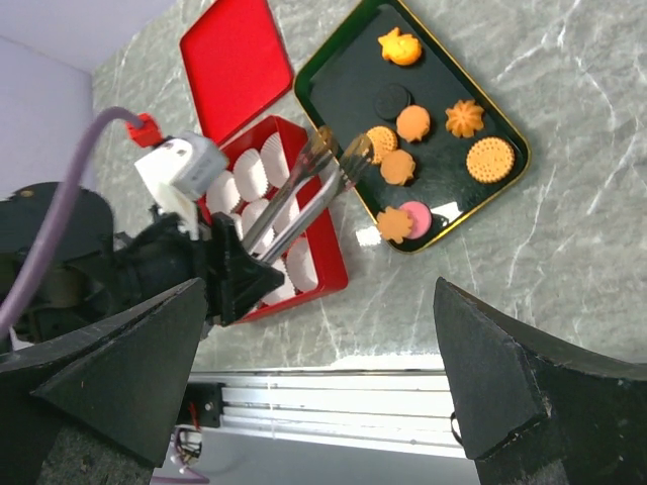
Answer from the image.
Annotating this image, I draw a line starting at the gripper and ending at the black disc. Does it head right or left?
(a) left
(b) right
Answer: b
If the gripper slid straight sideways into the black disc, which side of the black disc, as the camera sees it, would take the hit, left or right?
(a) right
(b) left
Answer: b
